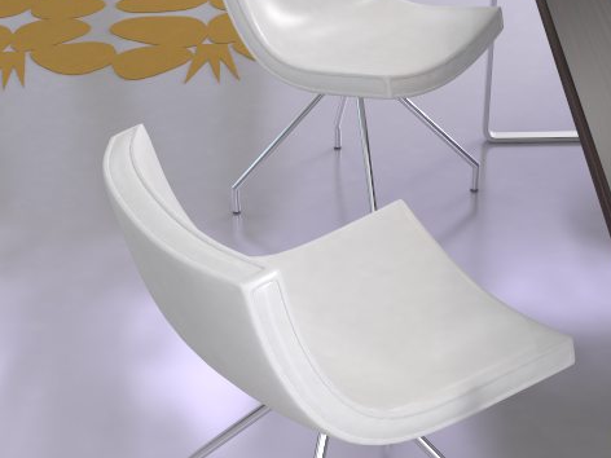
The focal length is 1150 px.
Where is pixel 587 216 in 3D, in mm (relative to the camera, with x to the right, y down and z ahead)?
(740, -29, 3102)

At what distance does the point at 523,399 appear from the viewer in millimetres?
2457

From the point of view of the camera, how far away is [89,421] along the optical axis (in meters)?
2.43

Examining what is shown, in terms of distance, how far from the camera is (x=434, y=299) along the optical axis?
196 centimetres

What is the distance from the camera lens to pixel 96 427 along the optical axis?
241 centimetres

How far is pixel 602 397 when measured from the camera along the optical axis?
2455 millimetres

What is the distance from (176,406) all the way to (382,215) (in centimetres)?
68

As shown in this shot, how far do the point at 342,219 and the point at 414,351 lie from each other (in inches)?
51.6

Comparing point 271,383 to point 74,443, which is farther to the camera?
point 74,443

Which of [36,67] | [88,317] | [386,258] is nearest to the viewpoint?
[386,258]

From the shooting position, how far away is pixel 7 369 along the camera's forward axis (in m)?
2.60

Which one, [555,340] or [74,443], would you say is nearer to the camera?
[555,340]

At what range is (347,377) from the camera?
1.78 metres

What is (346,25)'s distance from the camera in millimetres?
3055

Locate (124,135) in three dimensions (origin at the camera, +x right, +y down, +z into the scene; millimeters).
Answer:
(-282, -146, 1797)

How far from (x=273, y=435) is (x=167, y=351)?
0.40m

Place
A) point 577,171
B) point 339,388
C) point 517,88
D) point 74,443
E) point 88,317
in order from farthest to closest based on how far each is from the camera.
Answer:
point 517,88
point 577,171
point 88,317
point 74,443
point 339,388

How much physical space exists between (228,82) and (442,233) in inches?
47.7

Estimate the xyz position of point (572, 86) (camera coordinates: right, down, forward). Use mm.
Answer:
(432, -229, 1927)

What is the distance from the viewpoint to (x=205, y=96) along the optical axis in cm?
386

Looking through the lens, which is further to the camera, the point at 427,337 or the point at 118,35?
the point at 118,35

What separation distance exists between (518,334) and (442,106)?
6.51ft

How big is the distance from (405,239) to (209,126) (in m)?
1.69
